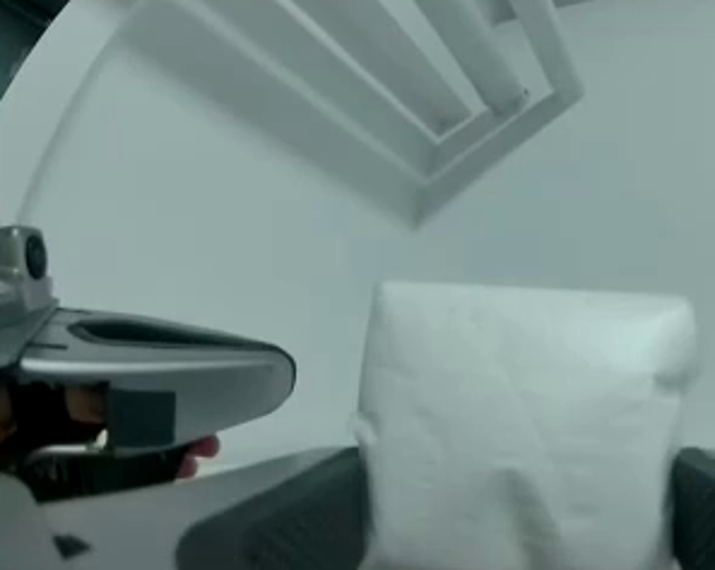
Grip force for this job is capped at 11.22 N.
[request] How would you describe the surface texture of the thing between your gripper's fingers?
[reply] Slightly wrinkled
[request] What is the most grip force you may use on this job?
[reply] I may use at most 11.22 N of grip force.
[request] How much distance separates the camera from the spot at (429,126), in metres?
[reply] About 1.307 m from the camera.
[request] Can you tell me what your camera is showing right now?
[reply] A soft-looking white block-shaped item sits between dark gripper fingers, with a grey and silver device to the left and a pale slatted structure above, against a plain pale background.
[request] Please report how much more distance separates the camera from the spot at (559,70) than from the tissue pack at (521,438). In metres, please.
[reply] By about 0.781 m.
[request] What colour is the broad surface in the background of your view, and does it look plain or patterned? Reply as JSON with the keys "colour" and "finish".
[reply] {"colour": "pale grey-white", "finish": "plain"}
